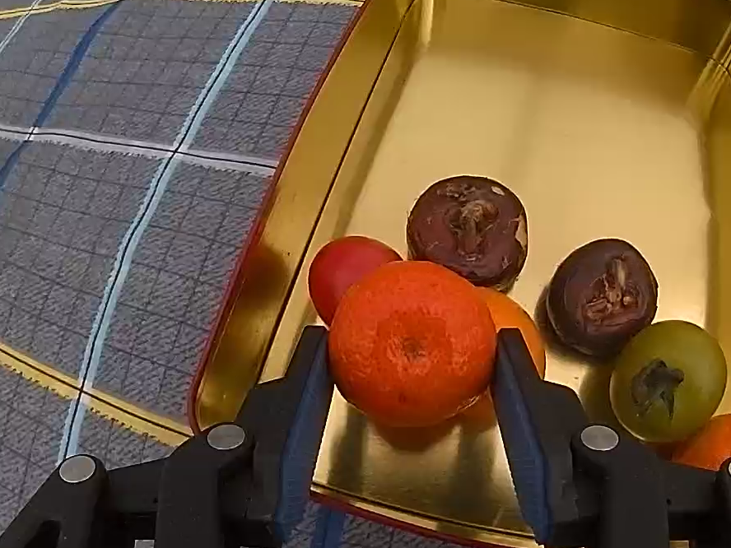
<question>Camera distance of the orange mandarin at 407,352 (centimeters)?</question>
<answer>10.8</answer>
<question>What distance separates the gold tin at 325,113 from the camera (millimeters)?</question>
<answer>163</answer>
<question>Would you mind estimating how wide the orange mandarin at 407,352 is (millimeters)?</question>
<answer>38</answer>
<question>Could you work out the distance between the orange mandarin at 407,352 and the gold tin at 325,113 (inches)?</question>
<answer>3.4</answer>
